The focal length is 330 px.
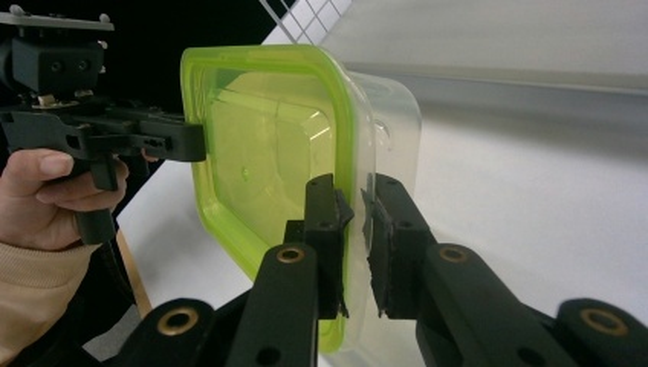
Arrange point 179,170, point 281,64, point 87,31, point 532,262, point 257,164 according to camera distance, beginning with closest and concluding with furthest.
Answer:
1. point 281,64
2. point 532,262
3. point 257,164
4. point 87,31
5. point 179,170

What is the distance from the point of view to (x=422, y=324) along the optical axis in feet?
0.237

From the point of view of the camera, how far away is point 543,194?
0.560 feet

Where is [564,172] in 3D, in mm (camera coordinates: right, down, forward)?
(125, -6, 170)

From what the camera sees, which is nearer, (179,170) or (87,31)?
(87,31)

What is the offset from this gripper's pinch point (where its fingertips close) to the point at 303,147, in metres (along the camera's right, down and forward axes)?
(-0.019, -0.025, 0.057)

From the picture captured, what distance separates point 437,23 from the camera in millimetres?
270

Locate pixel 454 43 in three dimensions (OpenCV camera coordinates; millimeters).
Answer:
(98, -104, 246)

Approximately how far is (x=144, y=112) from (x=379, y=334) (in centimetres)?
20.7

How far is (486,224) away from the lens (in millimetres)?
180

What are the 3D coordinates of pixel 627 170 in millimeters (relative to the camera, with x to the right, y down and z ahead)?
(143, -6, 155)

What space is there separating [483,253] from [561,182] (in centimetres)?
5.3

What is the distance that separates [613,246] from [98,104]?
0.310 metres

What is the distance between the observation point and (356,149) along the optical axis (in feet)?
0.305

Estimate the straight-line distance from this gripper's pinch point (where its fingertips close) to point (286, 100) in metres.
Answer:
0.077

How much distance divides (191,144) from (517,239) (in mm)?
193

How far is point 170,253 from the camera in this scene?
34.5 cm

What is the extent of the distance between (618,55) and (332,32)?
0.264 metres

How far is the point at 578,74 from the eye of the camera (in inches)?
7.09

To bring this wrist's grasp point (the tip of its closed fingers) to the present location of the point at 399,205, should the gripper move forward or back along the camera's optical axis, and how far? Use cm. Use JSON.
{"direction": "back", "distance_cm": 2.7}

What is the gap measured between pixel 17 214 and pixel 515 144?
345 mm

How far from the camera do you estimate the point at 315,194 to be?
0.094 m

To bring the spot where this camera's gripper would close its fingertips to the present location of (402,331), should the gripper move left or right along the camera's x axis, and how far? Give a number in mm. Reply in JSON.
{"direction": "right", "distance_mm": 33}

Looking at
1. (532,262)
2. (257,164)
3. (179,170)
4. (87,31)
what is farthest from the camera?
(179,170)

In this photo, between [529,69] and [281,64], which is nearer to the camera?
[281,64]

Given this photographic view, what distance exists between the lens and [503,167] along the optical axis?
7.52 inches

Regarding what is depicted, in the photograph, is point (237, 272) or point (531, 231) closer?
point (531, 231)
